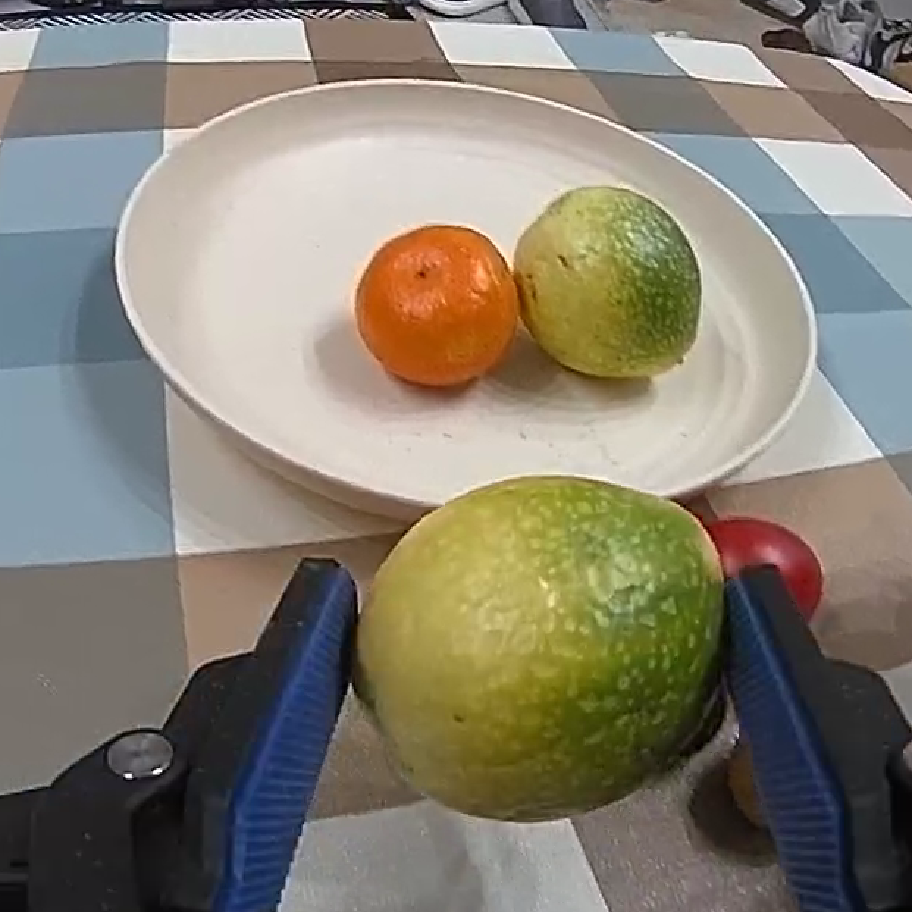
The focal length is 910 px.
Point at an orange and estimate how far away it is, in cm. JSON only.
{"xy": [435, 310], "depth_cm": 21.7}
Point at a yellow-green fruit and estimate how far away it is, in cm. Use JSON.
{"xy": [542, 621], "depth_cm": 10.1}
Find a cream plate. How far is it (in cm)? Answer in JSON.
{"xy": [248, 237], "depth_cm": 26.7}
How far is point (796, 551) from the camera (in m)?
0.185
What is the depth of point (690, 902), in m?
0.146
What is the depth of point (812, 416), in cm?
26.5
